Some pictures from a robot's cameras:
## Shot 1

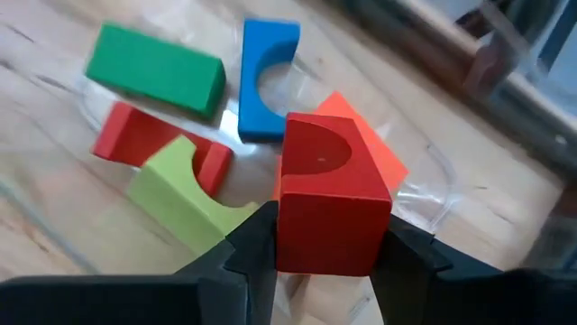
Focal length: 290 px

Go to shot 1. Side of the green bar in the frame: left.
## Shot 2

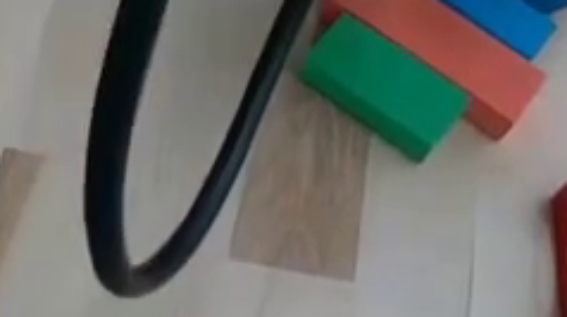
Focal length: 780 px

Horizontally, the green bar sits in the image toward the right.
